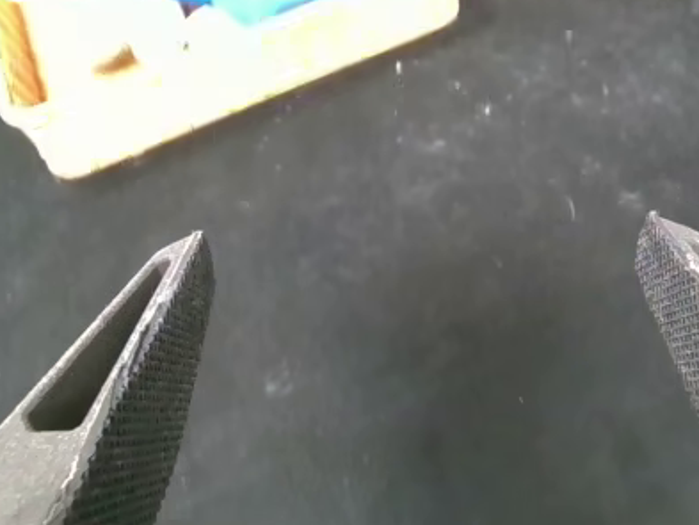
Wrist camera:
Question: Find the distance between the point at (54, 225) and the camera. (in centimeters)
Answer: Around 47.3 cm

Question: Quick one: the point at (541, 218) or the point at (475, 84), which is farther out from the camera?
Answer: The point at (475, 84)

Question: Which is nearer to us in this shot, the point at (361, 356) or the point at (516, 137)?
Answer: The point at (361, 356)

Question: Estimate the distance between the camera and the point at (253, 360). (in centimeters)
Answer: Around 39.4 cm

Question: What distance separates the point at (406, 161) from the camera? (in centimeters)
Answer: Around 46.4 cm

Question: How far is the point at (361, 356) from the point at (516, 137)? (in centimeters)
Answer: Around 22.2 cm

